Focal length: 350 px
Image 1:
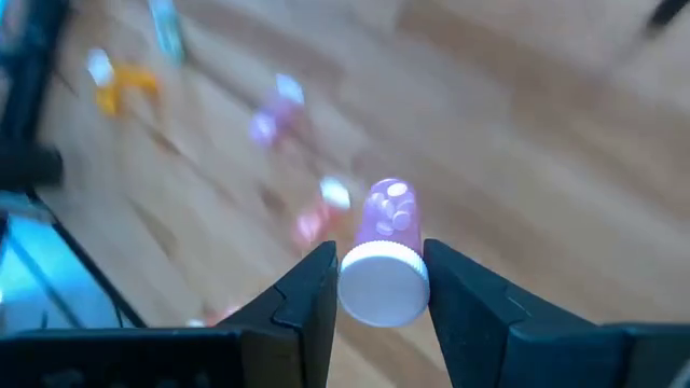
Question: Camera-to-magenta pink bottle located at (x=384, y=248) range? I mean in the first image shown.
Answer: Around 91 mm.

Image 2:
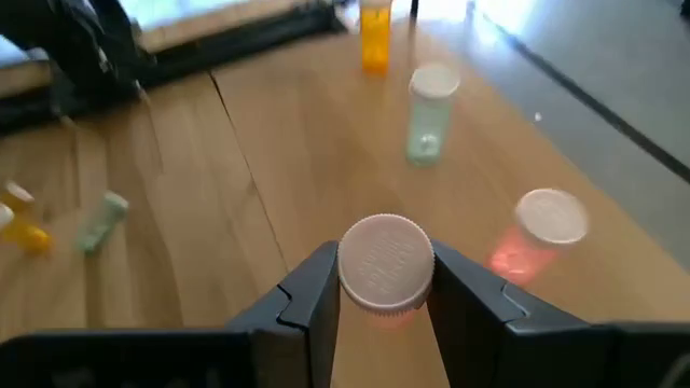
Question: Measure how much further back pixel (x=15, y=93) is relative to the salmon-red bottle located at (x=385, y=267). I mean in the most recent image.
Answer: I'd say 418 mm.

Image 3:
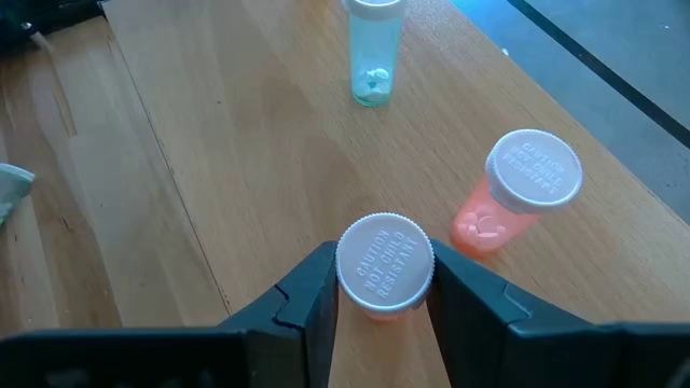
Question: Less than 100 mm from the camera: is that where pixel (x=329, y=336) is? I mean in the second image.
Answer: Yes

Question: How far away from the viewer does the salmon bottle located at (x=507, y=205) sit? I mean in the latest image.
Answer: I'd say 105 mm.

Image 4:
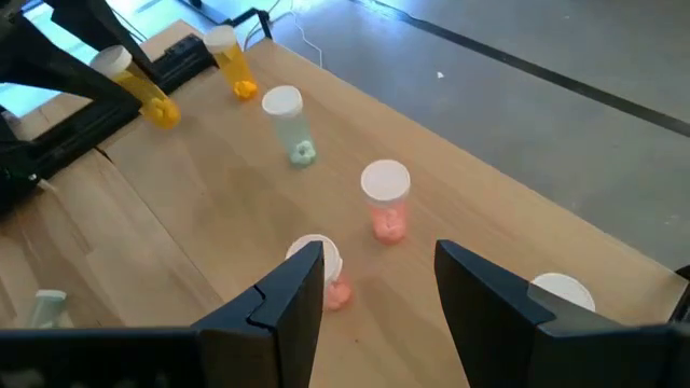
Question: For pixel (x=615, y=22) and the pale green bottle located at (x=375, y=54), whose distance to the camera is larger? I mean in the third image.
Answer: Pixel (x=615, y=22) is farther.

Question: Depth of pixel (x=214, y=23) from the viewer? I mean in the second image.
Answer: Close to 617 mm.

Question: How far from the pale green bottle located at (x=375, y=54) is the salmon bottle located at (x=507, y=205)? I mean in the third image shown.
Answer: ~95 mm

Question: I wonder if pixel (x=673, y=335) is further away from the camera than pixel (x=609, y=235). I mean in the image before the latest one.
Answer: No

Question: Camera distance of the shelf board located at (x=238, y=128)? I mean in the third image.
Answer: That's 184 mm.

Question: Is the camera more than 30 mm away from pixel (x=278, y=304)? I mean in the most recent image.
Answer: Yes

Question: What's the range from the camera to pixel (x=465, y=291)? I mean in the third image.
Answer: Somewhere near 75 mm.

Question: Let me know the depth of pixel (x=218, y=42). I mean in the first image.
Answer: Pixel (x=218, y=42) sits about 384 mm away.

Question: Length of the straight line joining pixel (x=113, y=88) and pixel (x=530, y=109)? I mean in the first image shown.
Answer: About 493 mm, straight-line.

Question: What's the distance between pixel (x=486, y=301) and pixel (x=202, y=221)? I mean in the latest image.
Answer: roughly 234 mm

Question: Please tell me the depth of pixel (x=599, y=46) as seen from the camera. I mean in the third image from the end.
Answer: 1847 mm or so.

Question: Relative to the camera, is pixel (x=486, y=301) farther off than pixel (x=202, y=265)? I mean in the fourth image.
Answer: No

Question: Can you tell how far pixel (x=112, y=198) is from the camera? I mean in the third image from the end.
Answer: The depth is 393 mm.

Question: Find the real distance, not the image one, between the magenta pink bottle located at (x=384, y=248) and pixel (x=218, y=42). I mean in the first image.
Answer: Straight line: 379 mm.

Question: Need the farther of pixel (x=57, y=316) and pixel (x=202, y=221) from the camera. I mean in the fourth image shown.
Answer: It's pixel (x=57, y=316).

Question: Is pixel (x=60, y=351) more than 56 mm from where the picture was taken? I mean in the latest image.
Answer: No

